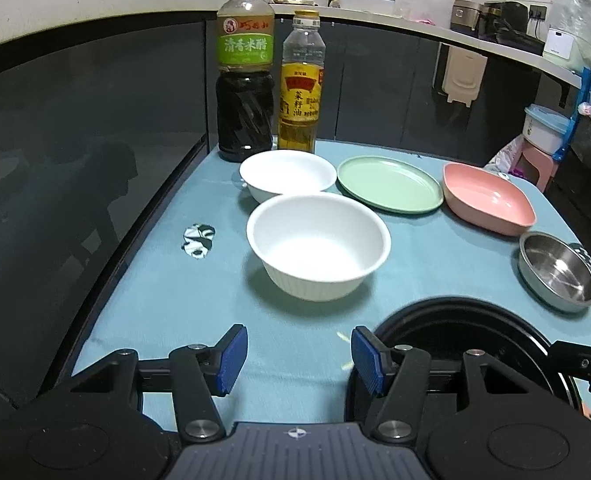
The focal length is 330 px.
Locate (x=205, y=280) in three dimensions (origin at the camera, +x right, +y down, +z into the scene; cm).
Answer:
(-7.6, 3.4, 27.1)

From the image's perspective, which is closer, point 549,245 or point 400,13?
point 549,245

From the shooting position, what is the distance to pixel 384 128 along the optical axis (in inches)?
59.81

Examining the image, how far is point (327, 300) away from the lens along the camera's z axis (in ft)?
0.826

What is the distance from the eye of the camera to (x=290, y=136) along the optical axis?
42.4cm

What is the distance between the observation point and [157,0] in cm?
35.8

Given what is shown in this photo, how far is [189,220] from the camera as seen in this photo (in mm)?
337

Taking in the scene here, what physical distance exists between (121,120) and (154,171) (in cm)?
13.8

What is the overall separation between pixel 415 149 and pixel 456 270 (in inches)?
56.62

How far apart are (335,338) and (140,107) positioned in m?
0.445

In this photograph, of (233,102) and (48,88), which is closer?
(48,88)

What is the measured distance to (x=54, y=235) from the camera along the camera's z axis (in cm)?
29.2

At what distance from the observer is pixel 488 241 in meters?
0.345

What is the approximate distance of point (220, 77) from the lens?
0.385 metres

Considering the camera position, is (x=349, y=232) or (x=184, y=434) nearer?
(x=184, y=434)

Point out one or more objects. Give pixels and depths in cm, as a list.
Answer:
- steel bowl (558,271): 30.7 cm
- dark vinegar bottle (245,80): 38.1 cm
- pink square dish (488,199): 42.2 cm
- small white bowl (288,175): 38.2 cm
- oil bottle (302,89): 38.1 cm
- green plate (389,183): 41.9 cm

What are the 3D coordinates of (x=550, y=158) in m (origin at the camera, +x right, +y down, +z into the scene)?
(0.912, -0.307, 0.896)

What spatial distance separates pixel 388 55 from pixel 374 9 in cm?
59.0
